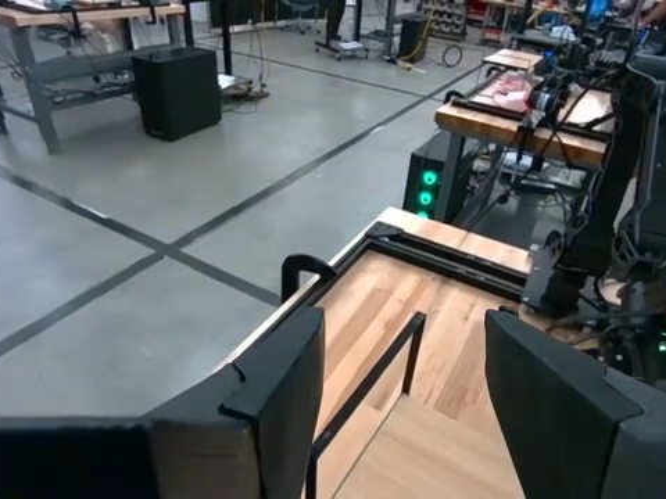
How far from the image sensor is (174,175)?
3.129m

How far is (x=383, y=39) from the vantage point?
6.307 meters

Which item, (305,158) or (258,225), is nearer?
(258,225)

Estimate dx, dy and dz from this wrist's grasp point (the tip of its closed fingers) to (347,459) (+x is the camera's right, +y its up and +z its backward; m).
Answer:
(-0.001, -0.228, -0.418)

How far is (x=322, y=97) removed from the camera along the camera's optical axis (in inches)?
188.28

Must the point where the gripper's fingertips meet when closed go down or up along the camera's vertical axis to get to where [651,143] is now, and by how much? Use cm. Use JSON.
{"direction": "up", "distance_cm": 15.2}

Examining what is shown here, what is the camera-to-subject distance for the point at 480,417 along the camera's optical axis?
58.0cm

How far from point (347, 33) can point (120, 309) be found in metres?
5.497

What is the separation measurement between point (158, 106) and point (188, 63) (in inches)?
15.09

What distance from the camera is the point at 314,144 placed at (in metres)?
3.726

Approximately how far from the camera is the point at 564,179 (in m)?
2.678

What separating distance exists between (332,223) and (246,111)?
2101 millimetres

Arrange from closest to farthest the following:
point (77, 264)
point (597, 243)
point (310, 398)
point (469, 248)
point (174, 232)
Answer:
point (310, 398), point (597, 243), point (469, 248), point (77, 264), point (174, 232)

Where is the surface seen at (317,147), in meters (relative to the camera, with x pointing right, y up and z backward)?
(-0.121, 0.825, -3.671)

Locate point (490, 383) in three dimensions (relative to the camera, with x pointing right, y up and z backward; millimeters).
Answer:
(34, -29, -95)

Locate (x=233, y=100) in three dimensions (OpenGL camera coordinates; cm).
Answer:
(-96.4, 146.7, -451.8)

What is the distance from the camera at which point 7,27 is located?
9.185 ft

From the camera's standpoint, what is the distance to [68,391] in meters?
1.668

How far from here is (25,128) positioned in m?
3.628

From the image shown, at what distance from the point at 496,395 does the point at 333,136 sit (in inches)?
155.20

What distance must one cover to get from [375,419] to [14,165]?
11.233 ft

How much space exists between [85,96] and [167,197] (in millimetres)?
1233

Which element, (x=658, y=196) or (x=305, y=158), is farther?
(x=305, y=158)

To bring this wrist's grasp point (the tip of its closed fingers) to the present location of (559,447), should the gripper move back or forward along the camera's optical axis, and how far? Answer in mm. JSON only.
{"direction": "back", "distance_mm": 42}

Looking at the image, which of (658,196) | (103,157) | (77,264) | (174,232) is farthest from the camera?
(103,157)

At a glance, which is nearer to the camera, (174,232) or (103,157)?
(174,232)

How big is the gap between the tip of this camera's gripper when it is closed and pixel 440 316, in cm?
66.2
